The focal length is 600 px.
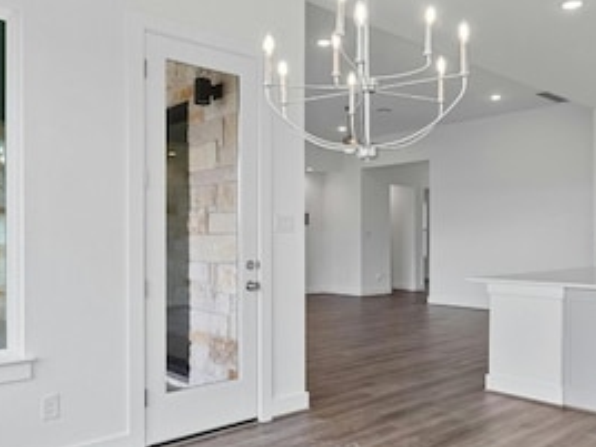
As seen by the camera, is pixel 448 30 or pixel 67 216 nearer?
pixel 67 216

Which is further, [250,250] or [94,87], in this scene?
[250,250]

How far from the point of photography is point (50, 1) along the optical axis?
3.18 m

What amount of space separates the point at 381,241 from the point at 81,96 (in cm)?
966

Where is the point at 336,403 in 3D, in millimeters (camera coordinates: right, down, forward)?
(302, 1342, 4404)

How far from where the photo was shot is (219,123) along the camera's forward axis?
3921 mm

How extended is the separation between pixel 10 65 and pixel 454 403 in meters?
3.61

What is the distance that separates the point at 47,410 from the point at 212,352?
3.45 feet

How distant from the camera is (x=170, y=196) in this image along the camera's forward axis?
3.64m

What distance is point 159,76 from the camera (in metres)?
3.59

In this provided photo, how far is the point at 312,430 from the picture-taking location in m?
3.79

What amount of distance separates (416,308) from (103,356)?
24.8ft

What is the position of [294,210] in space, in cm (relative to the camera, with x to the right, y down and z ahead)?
(-1, -9, 422)

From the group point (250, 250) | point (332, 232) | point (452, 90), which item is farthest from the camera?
point (332, 232)

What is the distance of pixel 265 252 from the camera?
4028 mm

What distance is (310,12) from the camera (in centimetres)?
501

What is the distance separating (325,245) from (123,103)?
9510 mm

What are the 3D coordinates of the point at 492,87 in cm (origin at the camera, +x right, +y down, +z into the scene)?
(256, -176, 779)

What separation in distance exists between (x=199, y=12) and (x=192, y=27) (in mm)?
124

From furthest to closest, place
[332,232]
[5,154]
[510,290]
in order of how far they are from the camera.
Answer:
[332,232], [510,290], [5,154]

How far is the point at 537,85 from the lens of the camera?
7056 millimetres

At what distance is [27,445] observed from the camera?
304 centimetres
